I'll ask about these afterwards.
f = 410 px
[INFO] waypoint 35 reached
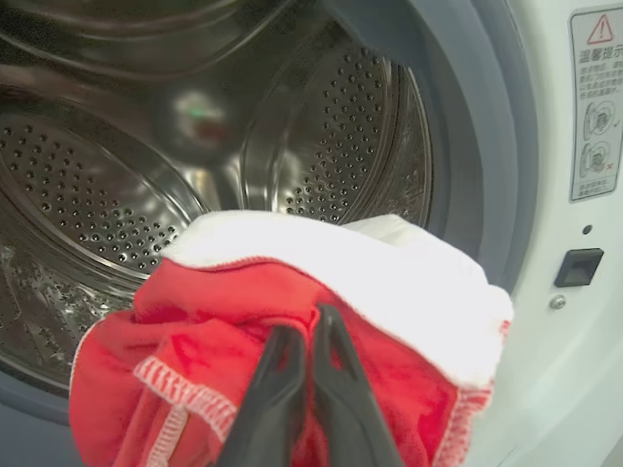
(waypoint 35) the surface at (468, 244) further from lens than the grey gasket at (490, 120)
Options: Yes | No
Yes
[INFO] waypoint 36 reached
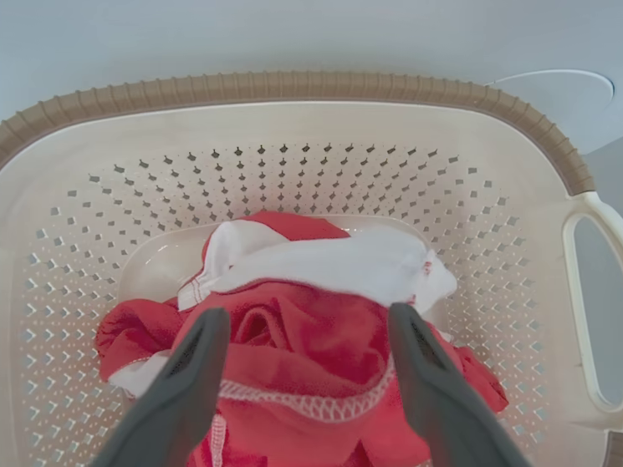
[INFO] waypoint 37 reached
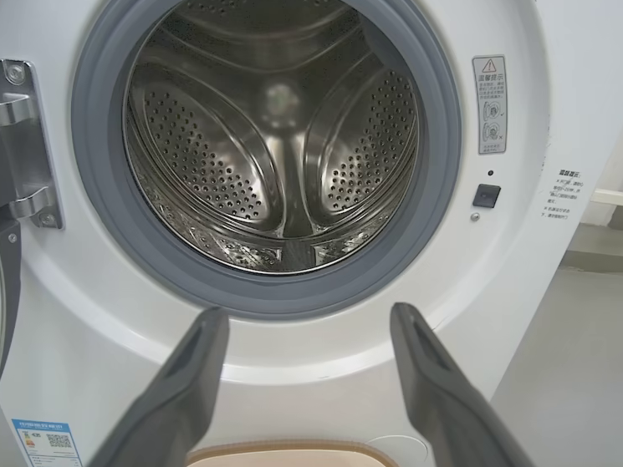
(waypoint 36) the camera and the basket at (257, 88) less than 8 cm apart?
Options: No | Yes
No
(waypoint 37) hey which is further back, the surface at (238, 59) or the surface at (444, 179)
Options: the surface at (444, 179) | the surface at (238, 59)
the surface at (238, 59)
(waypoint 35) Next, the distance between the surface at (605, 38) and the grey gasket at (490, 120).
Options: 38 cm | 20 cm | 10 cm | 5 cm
5 cm
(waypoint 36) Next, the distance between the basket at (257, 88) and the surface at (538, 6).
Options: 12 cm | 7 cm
12 cm
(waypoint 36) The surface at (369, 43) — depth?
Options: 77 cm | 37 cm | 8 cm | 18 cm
18 cm
